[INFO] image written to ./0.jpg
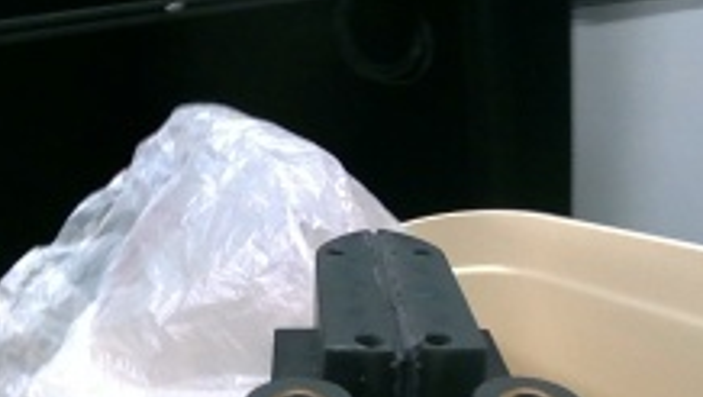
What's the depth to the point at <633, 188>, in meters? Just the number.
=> 1.80
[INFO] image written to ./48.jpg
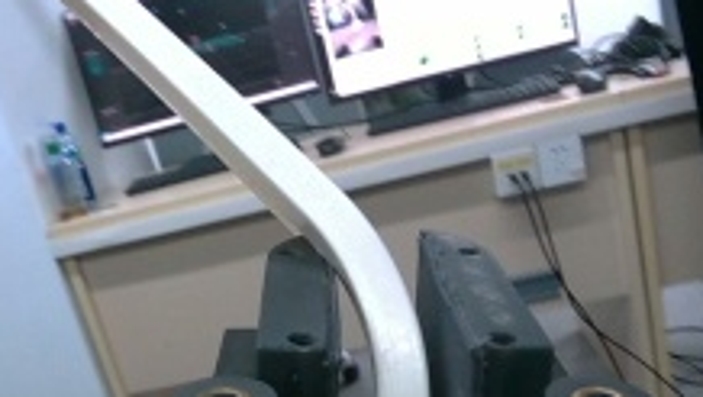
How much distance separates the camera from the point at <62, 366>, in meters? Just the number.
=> 1.53
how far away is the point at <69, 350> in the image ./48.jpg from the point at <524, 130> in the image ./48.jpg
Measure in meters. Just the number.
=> 1.08
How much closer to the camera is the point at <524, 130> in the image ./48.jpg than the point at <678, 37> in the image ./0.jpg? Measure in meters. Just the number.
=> 0.22
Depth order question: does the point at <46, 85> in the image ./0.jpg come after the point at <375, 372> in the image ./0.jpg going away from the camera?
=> yes
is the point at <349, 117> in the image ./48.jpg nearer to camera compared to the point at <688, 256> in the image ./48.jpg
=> no
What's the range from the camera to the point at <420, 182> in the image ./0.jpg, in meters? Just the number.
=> 1.76
